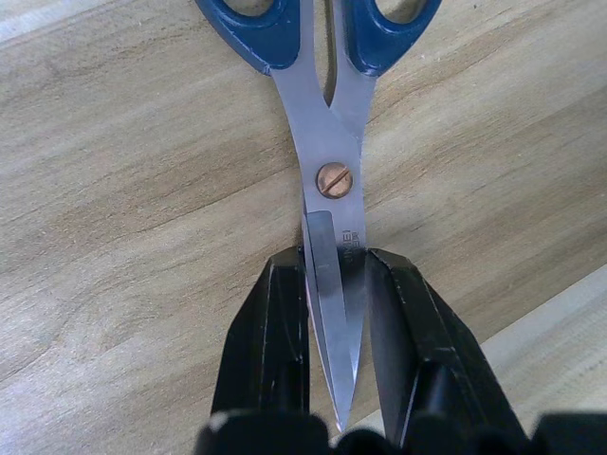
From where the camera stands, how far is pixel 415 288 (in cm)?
7.9

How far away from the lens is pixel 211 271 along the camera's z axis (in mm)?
107

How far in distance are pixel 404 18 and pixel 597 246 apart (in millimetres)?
106

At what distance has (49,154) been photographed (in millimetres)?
93

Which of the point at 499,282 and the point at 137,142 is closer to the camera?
the point at 137,142

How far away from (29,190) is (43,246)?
0.01 meters

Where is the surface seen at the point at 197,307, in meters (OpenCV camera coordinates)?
(-0.031, 0.023, 0.108)

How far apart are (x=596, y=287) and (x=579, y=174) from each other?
0.05 meters

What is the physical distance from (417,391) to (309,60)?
0.08 meters

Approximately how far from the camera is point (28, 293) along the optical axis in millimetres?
100

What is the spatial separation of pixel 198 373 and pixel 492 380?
83 mm

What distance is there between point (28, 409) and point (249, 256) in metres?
0.08

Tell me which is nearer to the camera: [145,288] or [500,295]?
[145,288]

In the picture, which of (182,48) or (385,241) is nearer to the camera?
(182,48)

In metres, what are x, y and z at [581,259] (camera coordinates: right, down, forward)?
(0.100, 0.011, 0.133)

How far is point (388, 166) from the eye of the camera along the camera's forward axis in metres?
0.11

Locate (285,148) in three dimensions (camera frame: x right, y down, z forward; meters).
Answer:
(-0.005, -0.023, 0.104)

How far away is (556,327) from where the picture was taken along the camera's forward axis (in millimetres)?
144

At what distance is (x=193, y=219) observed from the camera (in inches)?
4.07

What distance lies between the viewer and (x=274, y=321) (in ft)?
0.23

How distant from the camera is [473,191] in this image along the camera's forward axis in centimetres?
11.7
